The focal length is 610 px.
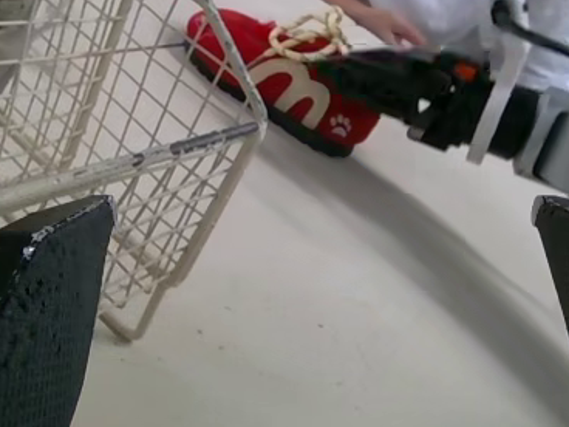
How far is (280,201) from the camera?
0.332 metres

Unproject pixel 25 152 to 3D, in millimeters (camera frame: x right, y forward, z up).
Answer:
(-111, 257, 26)

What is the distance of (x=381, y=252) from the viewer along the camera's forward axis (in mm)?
343

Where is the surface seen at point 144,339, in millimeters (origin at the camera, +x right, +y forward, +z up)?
(-50, 219, -45)

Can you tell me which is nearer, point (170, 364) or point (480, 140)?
point (170, 364)

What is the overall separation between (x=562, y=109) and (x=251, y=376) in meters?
0.253

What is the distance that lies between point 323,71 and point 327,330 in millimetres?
175

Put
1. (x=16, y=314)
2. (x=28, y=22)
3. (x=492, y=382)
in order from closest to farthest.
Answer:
1. (x=16, y=314)
2. (x=28, y=22)
3. (x=492, y=382)

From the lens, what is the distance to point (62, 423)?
8.1 centimetres

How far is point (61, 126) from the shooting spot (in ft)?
0.933

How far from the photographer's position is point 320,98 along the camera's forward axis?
38.6 centimetres

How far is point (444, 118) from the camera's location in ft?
1.240

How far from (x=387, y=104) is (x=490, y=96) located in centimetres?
6.2

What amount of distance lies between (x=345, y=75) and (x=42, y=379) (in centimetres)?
32.7

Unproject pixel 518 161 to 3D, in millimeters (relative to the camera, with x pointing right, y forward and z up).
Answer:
(147, 382, 33)

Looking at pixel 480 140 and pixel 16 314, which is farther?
pixel 480 140

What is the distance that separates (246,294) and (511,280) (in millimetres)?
202

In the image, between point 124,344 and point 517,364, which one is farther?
point 517,364

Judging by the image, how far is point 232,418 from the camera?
214mm

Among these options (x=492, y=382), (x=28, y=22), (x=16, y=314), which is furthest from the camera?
(x=492, y=382)

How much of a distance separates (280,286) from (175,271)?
74 millimetres

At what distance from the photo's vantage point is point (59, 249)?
0.254ft

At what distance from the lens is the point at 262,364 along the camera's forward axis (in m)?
0.240
